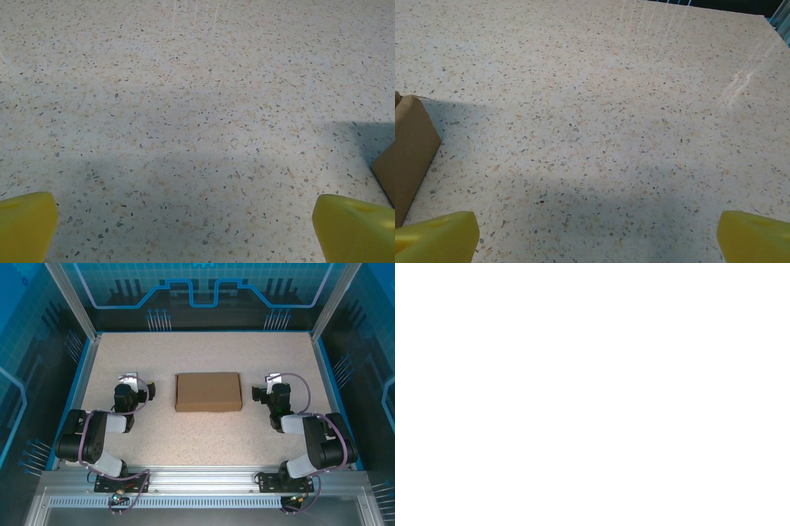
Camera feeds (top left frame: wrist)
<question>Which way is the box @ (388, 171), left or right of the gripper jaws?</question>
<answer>Right.</answer>
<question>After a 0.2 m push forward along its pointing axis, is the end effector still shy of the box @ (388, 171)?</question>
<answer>No.</answer>
